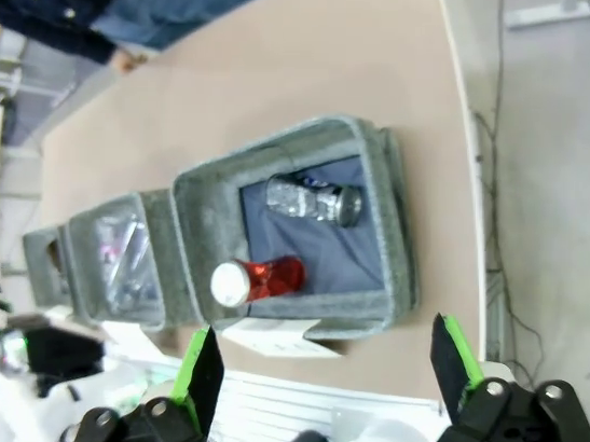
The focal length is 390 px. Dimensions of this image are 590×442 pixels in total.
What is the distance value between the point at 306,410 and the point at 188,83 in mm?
645

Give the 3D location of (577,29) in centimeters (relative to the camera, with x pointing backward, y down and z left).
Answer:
(-95.4, -65.5, -92.4)

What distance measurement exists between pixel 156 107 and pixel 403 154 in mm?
504

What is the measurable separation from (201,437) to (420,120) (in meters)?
0.424

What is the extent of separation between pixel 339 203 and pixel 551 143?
976mm

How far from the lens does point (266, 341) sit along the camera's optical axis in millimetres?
459

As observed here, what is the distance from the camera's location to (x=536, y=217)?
41.41 inches

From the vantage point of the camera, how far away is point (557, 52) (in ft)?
3.285

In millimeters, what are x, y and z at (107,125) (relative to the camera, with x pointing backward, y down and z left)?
(-835, -226, 440)

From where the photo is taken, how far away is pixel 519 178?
1.086m

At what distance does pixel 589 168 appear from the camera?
95.2 centimetres

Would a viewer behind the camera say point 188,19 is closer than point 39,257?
Yes

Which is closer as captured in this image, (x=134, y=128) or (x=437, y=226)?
(x=437, y=226)

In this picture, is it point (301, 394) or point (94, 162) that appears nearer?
point (301, 394)

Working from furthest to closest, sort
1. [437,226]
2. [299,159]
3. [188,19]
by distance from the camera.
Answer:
[188,19], [299,159], [437,226]

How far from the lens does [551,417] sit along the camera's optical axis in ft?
0.269

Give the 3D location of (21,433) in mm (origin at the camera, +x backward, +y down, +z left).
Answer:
(-711, 520, 699)

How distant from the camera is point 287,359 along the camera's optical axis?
0.536 m

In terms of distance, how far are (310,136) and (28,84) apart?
464.4 cm

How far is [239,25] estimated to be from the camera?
23.72 inches

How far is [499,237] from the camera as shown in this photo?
44.00 inches

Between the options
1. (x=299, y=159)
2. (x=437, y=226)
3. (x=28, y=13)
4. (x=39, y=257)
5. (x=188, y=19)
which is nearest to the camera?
(x=437, y=226)

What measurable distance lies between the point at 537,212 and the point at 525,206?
43mm
